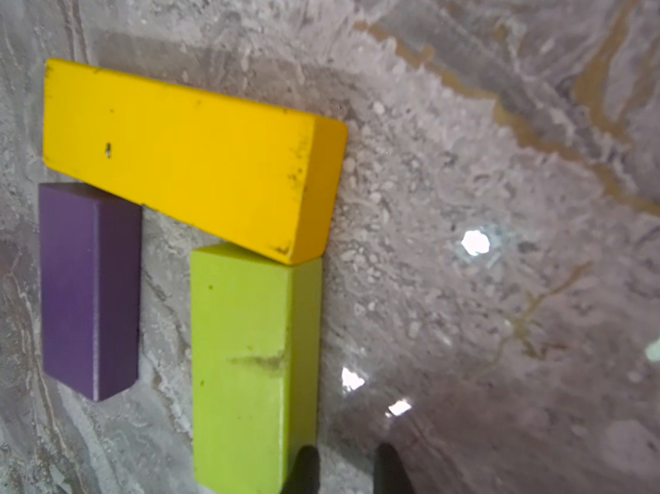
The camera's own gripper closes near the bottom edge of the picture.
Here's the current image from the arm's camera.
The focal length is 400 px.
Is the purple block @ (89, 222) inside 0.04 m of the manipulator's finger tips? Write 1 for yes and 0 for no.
0
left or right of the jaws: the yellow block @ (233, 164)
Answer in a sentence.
With the gripper as reference, the yellow block @ (233, 164) sits to the left.
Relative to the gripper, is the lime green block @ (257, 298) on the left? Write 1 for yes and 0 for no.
1
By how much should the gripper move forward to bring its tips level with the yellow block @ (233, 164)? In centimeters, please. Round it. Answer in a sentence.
Along where the gripper points, the separation between its tips and the yellow block @ (233, 164) is 2 cm.
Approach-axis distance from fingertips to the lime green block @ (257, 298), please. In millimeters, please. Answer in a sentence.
For the fingertips to be even with the lime green block @ (257, 298), the arm must advance 12 mm.
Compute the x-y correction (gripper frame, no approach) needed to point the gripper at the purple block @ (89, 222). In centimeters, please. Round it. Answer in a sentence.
Aligning the claw with the purple block @ (89, 222) in the gripper frame takes 7 cm to the left and 4 cm up.
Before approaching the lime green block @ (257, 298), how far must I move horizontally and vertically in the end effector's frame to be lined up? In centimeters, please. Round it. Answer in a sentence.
The in-plane displacement from the gripper axis to the lime green block @ (257, 298) amounts to 2 cm to the left and 4 cm up.
